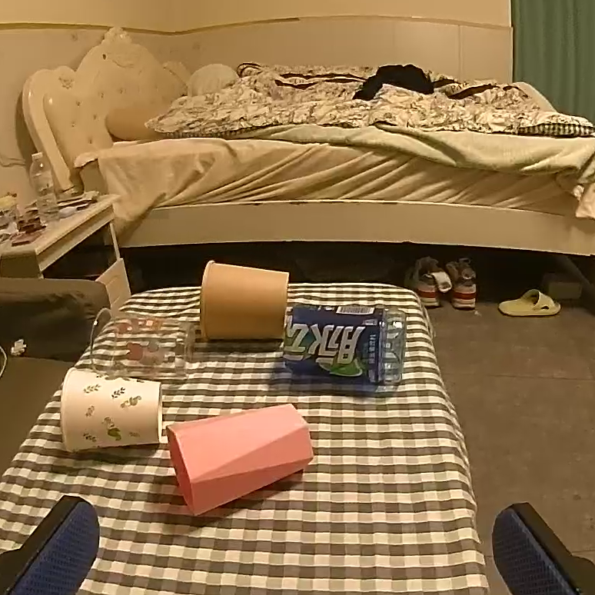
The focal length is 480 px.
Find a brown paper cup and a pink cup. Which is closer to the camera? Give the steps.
Brown paper cup: at (240, 302), depth ≈ 47.8 cm
Pink cup: at (223, 458), depth ≈ 31.0 cm
Compare the depths: 31.0 < 47.8
Answer: pink cup
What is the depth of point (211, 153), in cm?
142.6
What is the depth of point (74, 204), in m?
1.27
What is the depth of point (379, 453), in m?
0.38
